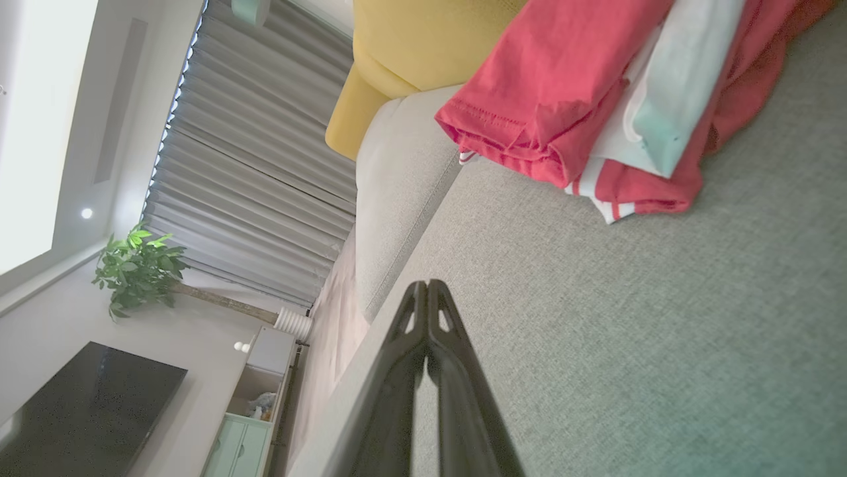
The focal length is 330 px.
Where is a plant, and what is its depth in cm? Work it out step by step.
Pixel: (135, 268)
Edges: (110, 289), (184, 248)
Span in the image = sqrt((184 - 110)^2 + (289 - 248)^2) = 85 px
True span ≈ 70.5 cm
Distance = focal length * true span / span in the image = 330 * 70.5 / 85 = 273.7 cm
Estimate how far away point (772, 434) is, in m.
0.089
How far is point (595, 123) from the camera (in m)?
0.143
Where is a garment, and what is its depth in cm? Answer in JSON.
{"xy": [582, 106], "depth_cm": 13.6}
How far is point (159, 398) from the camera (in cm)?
222.8
